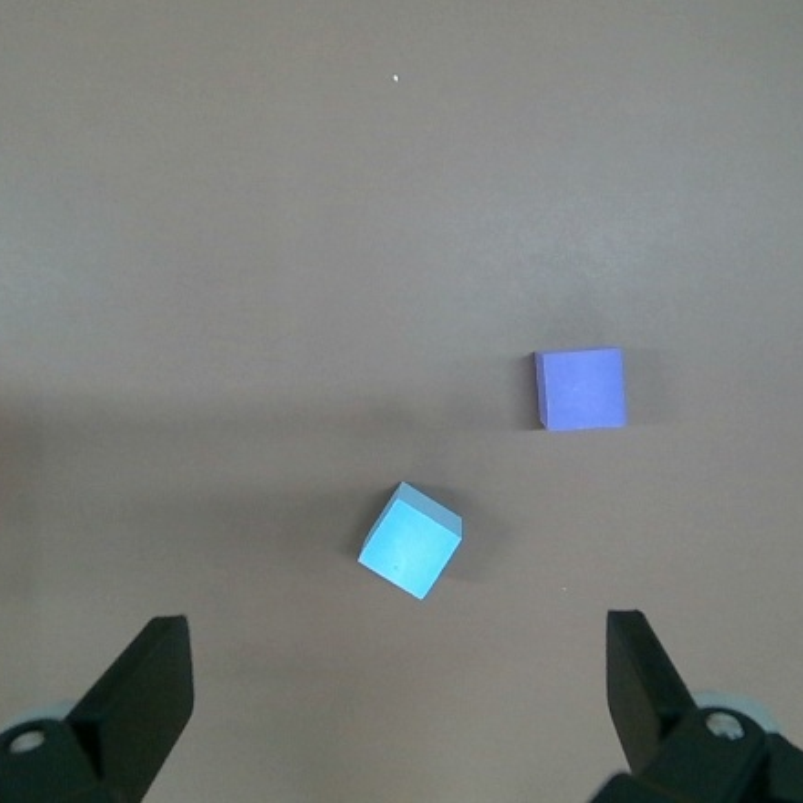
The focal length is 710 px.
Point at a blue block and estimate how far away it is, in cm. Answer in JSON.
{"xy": [415, 537], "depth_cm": 54.5}
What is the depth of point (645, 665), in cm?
12.4
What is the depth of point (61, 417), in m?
0.602
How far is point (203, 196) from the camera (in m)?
0.588
